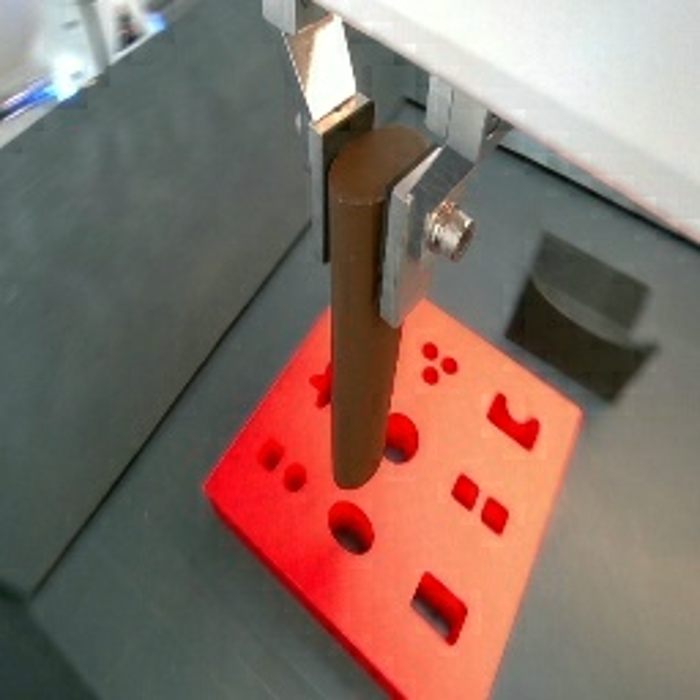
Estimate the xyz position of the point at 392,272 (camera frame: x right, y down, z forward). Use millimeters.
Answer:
(14, -17, 120)

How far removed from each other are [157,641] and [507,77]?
1.211 feet

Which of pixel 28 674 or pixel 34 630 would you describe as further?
pixel 34 630

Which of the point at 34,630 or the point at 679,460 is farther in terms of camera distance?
the point at 679,460

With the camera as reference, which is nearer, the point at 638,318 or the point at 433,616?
the point at 433,616

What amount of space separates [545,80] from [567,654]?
0.363m

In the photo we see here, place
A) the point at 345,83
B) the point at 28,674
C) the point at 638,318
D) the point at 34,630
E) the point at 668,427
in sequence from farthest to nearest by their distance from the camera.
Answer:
the point at 638,318 → the point at 668,427 → the point at 34,630 → the point at 28,674 → the point at 345,83

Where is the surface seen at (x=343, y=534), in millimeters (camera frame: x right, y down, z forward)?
(1, 114, 357)

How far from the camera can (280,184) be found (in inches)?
19.32

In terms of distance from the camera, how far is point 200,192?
0.427 m

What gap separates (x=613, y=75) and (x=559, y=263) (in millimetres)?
462

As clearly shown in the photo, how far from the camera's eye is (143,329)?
0.392m

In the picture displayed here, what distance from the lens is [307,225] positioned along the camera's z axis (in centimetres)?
52.6

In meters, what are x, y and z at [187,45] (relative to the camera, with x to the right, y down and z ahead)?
(-0.151, -0.226, 0.415)

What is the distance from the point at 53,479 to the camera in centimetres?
34.6

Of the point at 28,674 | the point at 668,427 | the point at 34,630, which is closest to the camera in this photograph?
the point at 28,674

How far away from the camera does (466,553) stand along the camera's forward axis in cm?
31.4

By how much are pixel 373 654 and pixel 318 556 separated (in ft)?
0.202

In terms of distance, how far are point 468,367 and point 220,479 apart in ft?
0.735

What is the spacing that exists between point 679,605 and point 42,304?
21.57 inches

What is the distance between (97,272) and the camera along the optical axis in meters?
0.366

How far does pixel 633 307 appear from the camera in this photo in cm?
45.0

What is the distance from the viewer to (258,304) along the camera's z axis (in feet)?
1.547
